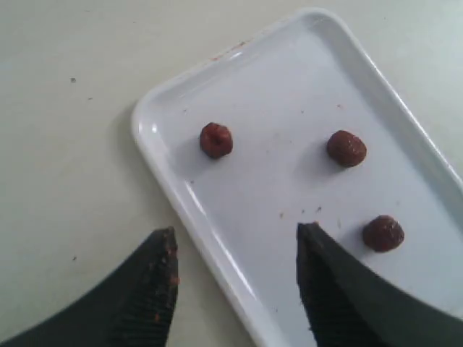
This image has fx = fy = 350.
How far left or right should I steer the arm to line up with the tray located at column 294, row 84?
right 5.3 centimetres

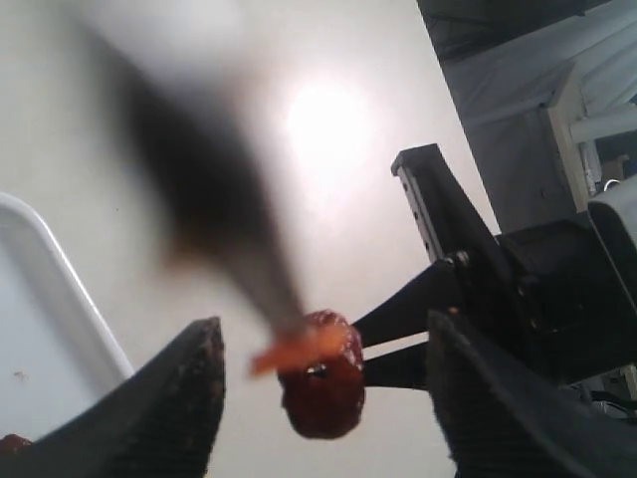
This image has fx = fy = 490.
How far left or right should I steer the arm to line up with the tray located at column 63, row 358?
left 12.9 centimetres

